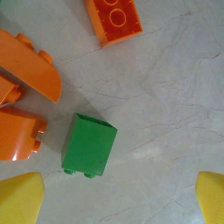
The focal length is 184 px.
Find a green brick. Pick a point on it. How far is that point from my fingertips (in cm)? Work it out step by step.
Where the fingertips would meet: at (119, 181), depth ≈ 9.3 cm
Green brick: at (88, 145), depth ≈ 13.3 cm
Forward = object depth - fingertip depth = 13.3 - 9.3 = 4.0 cm
Right of the fingertips ≈ -2.2 cm
Down from the fingertips ≈ -1.1 cm
Total distance = √(forward² + right² + down²) = √(4.0² + (-2.2)² + (-1.1)²) = 4.7 cm
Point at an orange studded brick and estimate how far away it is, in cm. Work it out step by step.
Position in the image: (114, 18)
Edges: (92, 24), (136, 8)
Span in the image = √((136 - 92)² + (24 - 8)²) = 47 px
Actual span ≈ 3.6 cm
Distance = focal length · actual span / span in the image = 184 · 3.6 / 47 = 14.1 cm
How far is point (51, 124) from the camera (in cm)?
15.3
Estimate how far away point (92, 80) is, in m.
0.159
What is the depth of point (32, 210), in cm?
8.2
